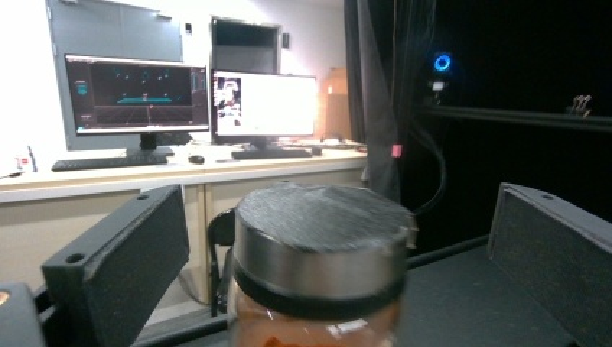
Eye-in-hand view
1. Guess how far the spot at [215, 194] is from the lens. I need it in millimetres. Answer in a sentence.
Relative to the camera, the spot at [215, 194] sits at a depth of 1433 millimetres.
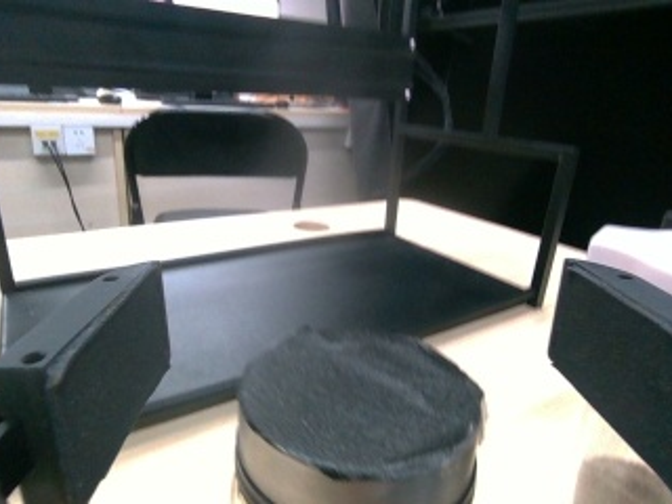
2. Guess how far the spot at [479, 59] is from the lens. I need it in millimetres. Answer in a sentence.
Relative to the camera, the spot at [479, 59] sits at a depth of 1471 millimetres.
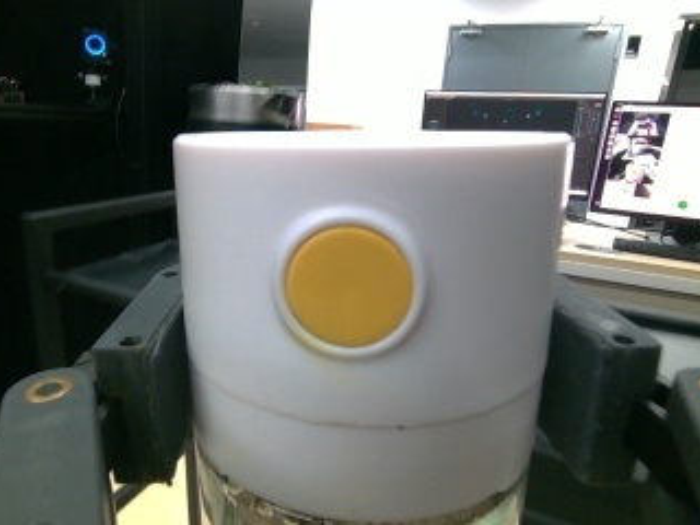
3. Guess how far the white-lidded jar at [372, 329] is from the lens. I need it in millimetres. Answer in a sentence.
Relative to the camera, the white-lidded jar at [372, 329] sits at a depth of 59 millimetres.
